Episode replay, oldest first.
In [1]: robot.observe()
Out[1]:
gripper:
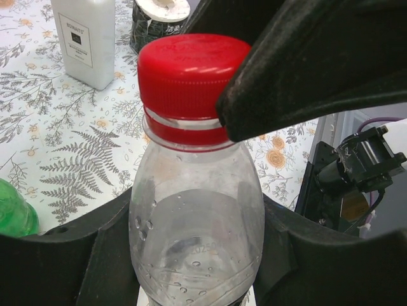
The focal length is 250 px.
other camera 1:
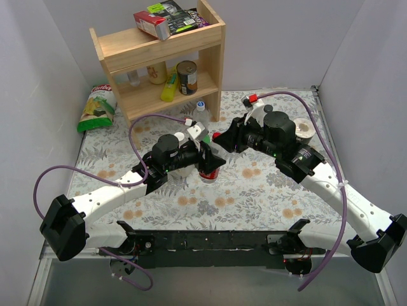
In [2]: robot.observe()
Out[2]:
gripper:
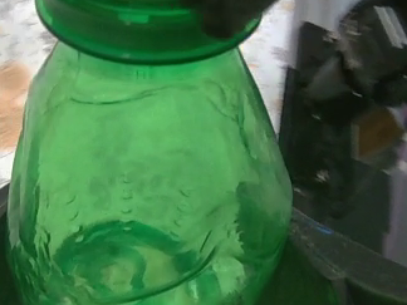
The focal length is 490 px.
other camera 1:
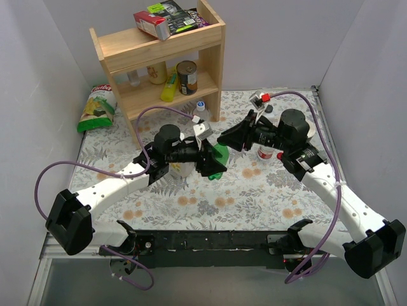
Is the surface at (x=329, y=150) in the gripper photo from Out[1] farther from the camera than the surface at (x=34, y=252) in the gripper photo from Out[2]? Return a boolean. True
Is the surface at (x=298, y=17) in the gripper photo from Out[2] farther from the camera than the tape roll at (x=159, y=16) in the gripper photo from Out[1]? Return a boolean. True
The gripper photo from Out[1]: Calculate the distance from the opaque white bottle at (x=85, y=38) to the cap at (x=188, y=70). 0.367 metres
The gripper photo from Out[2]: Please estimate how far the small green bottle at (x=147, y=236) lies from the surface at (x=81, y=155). 0.017 metres
